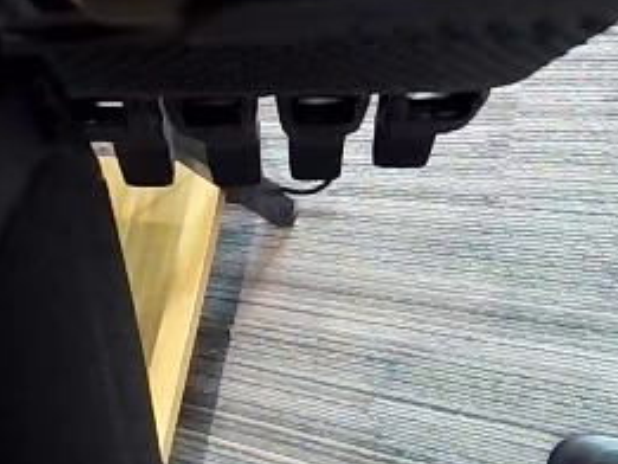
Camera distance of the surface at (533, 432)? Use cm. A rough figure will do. Looks like 56 cm.
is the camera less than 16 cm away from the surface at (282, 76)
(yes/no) Yes.
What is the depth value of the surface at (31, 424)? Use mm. Approximately 49 mm.
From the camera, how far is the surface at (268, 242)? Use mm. Looks like 696 mm.
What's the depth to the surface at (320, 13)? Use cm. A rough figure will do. It's 6 cm away.
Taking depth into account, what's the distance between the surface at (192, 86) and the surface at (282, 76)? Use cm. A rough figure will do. Best guess: 1 cm.
